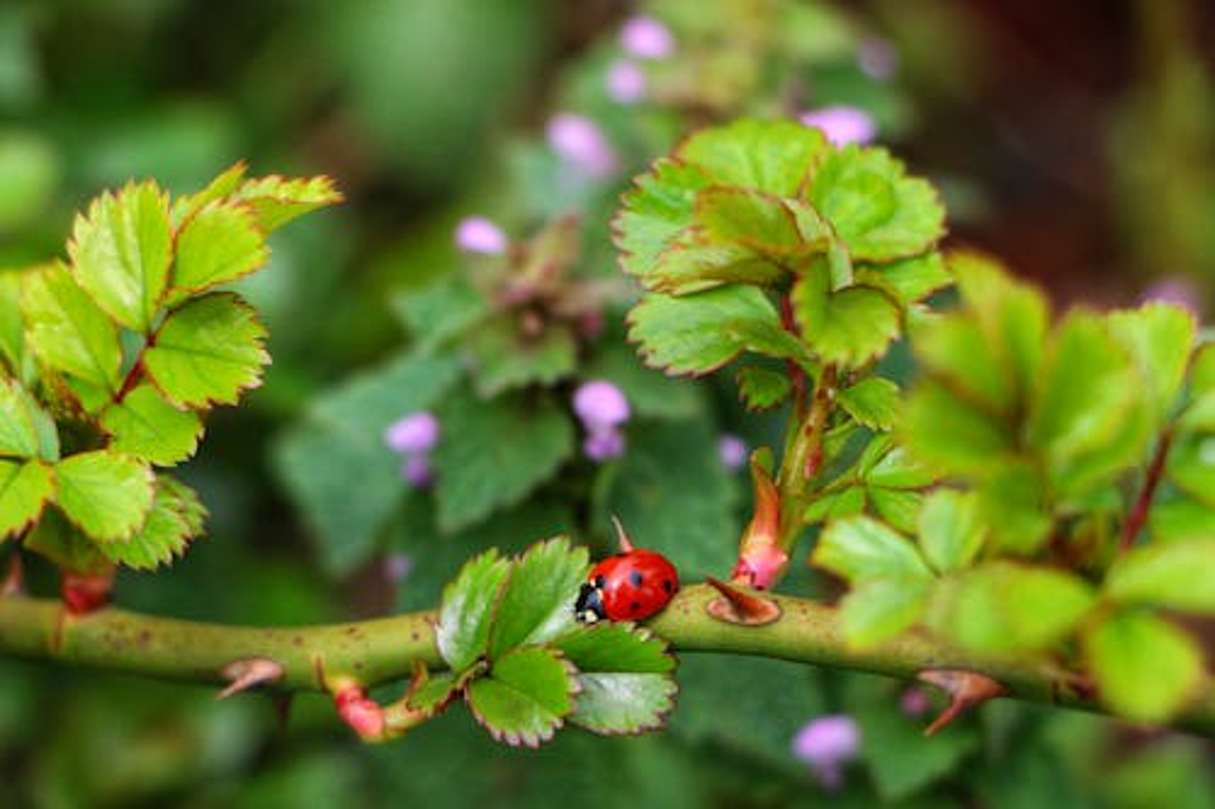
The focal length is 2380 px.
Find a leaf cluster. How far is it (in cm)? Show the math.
Pixel: (776, 251)
Endpoints: (623, 263), (944, 232)
Size in the image = sqrt((944 - 623)^2 + (263 - 232)^2) = 322 px
Physical size: about 2.0 cm
Depth = focal length * physical size / size in the image = 2380 * 2.0 / 322 = 14.8 cm
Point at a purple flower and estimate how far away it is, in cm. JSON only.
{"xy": [601, 419], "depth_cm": 20.0}
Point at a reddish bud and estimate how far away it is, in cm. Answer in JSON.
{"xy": [761, 533], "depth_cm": 14.7}
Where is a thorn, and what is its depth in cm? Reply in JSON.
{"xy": [958, 693], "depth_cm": 13.8}
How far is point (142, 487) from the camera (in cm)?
14.5
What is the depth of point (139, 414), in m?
0.151
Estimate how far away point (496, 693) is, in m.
0.147
